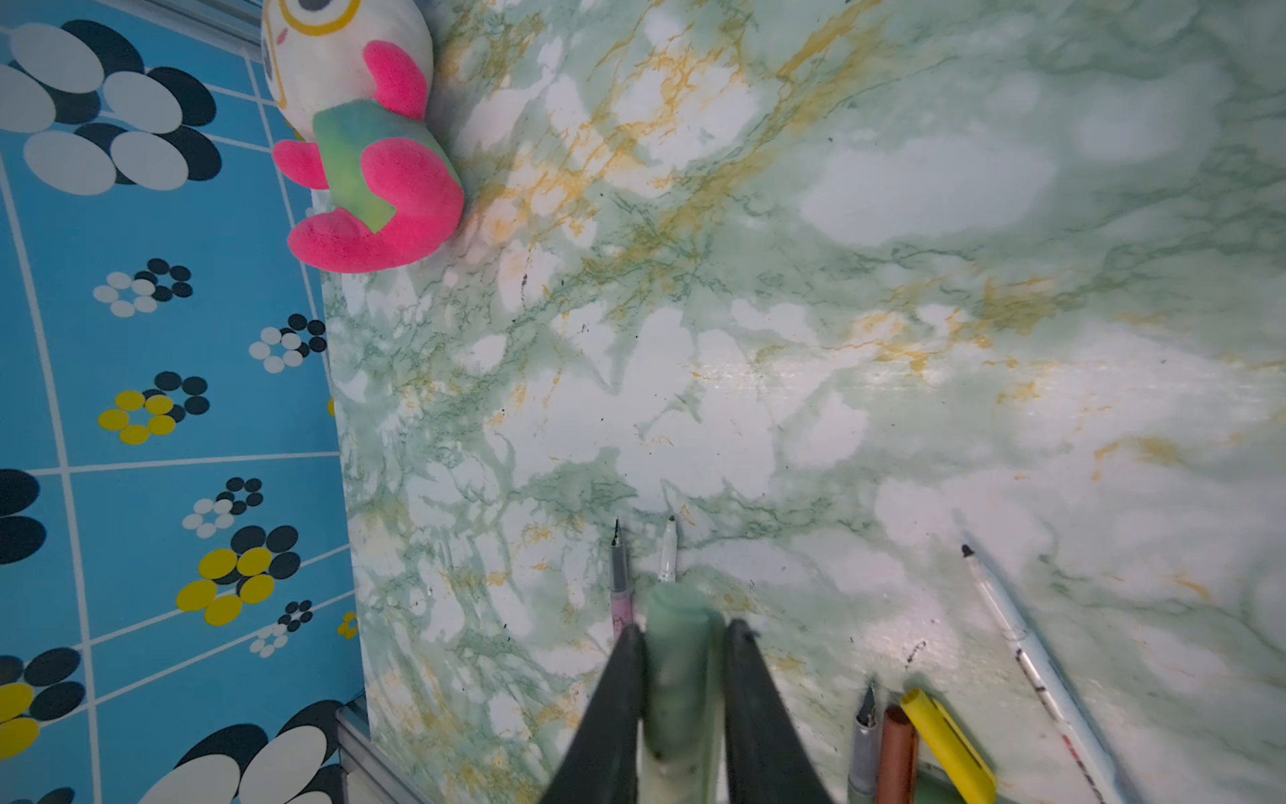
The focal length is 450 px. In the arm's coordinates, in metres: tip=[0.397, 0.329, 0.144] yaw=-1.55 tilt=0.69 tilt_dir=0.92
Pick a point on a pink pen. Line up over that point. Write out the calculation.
Pink pen: at (620, 581)
Where the gripper would land: (674, 645)
Error right in the picture ≈ -0.118 m
Error up in the picture ≈ -0.067 m, ignoring height (the point only appears above the landing spot because of the viewpoint)
Picture right, in the arm's axes = (cos(yaw), sin(yaw)) = (cos(-1.55), sin(-1.55)) = (0.021, -1.000)
Picture up, in the arm's axes = (-sin(yaw), cos(yaw)) = (1.000, 0.021)
Move = error right × picture right + error up × picture up = -0.118 × (0.021, -1.000) + (-0.067) × (1.000, 0.021) = (-0.069, 0.117) m
New position = tip + move = (0.397, 0.329) + (-0.069, 0.117) = (0.328, 0.446) m
Distance to move = √((-0.069)² + 0.117²) = 0.136 m
Lined up before moving (within 0.02 m)? 0.136 ≥ 0.02, so no
